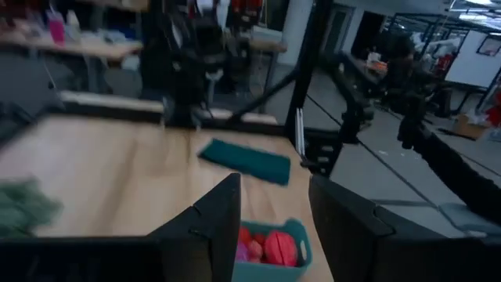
Determine the lateral and vertical displacement of the end effector required to align it with the small red ball at (280, 250) in the end effector's frame.
right by 2.9 cm and down by 21.0 cm
How far ahead along the tool axis is the small red ball at (280, 250) from the TCP?
19.0 cm
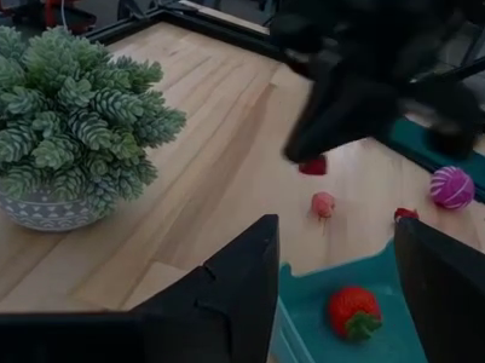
Determine the lateral and vertical displacement of the end effector required to align it with the large strawberry at (353, 307) in the end effector's frame.
right by 2.8 cm and down by 14.2 cm
How far ahead along the tool axis is the large strawberry at (353, 307) from the TCP?
14.3 cm
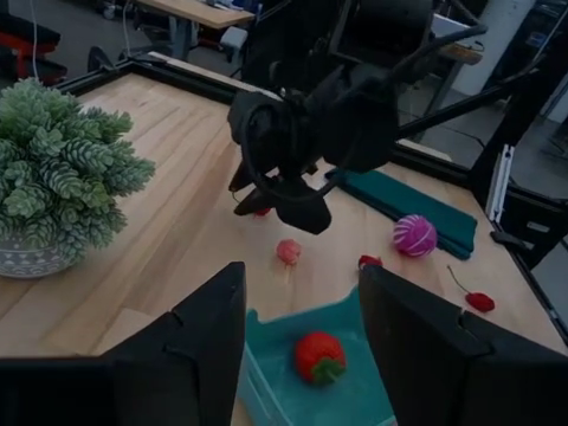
Determine the lateral and vertical displacement of the end effector required to align it with the large strawberry in the end effector's frame.
right by 2.8 cm and down by 14.1 cm
How far ahead along the tool axis is the large strawberry from the TCP?
14.2 cm
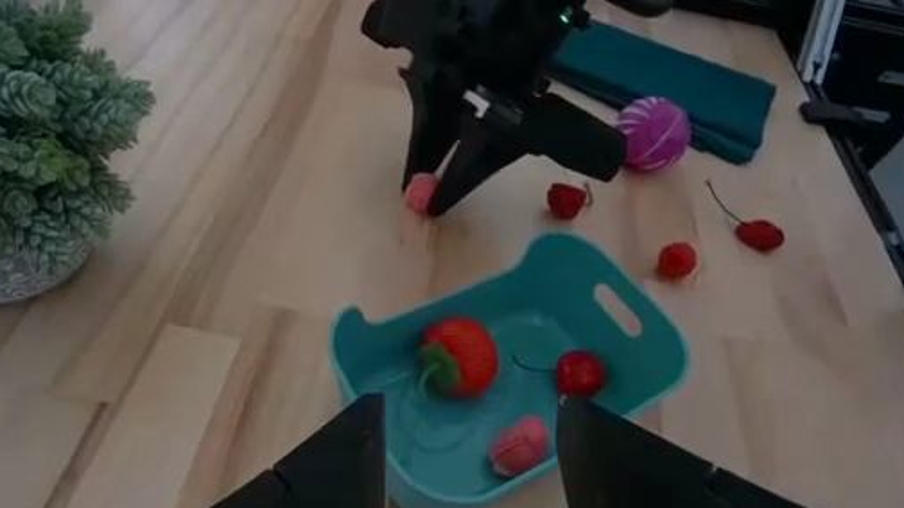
How far ahead along the tool axis is the red cherry at (580, 374) from the TCP?
17.7 cm
